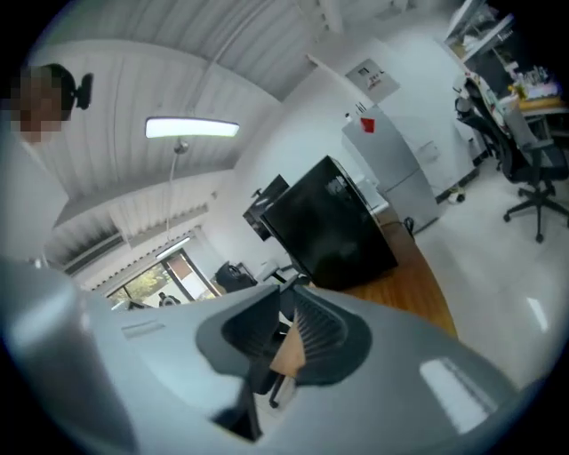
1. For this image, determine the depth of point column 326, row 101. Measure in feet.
5.0
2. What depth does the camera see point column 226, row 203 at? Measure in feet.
10.9
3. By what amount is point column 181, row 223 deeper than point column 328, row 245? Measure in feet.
8.5
